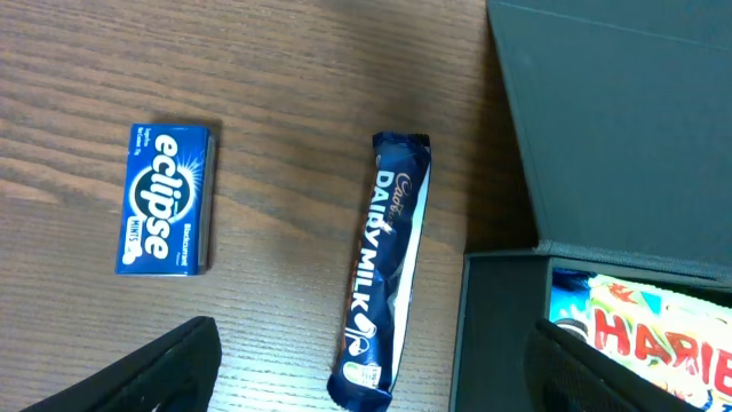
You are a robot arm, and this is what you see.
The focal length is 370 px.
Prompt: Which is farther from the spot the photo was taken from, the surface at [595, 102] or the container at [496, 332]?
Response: surface at [595, 102]

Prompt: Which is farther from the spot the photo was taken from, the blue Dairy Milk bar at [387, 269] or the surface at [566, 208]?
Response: blue Dairy Milk bar at [387, 269]

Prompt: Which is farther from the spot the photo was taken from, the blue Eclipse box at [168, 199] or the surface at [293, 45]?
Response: surface at [293, 45]

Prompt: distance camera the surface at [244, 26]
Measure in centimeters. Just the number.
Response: 22.3

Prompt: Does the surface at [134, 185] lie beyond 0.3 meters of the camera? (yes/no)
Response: No.

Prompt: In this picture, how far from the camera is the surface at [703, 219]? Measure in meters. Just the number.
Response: 0.165

